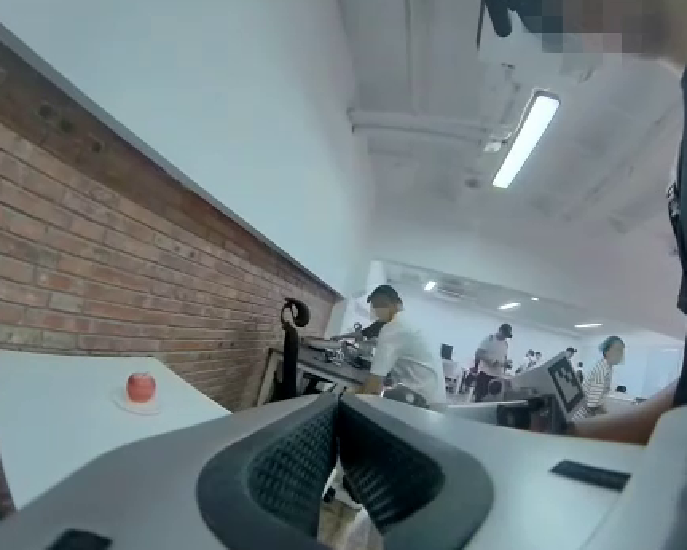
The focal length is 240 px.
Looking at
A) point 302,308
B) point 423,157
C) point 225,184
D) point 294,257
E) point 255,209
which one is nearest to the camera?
point 225,184

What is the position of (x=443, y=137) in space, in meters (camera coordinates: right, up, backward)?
(0.883, 1.196, -1.859)

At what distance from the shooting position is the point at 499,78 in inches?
54.26

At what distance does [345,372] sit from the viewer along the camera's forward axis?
173.7cm

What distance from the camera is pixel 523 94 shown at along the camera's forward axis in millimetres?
1236

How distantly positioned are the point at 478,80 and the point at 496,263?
2332mm

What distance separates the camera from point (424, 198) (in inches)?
131.56

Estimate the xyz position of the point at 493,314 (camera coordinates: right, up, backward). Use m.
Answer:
(3.074, -0.818, -4.487)

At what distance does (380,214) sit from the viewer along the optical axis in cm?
347.1

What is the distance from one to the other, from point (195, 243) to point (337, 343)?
1.673m

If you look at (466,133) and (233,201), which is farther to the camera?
(466,133)

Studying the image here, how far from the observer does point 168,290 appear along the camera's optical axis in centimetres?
84.7

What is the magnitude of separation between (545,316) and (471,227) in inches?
101.58

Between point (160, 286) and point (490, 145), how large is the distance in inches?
97.21

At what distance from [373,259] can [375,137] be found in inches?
64.05

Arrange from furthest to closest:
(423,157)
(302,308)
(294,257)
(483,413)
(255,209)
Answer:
(423,157) → (294,257) → (302,308) → (255,209) → (483,413)

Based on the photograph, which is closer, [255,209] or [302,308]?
[255,209]

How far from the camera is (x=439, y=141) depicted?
6.281 ft

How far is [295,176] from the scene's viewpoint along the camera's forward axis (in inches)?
53.33

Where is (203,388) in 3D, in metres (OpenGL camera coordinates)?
(-0.759, -0.620, -1.125)

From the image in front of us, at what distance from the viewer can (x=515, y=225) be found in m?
2.992

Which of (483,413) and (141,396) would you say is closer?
(483,413)

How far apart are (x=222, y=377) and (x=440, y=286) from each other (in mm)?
4280
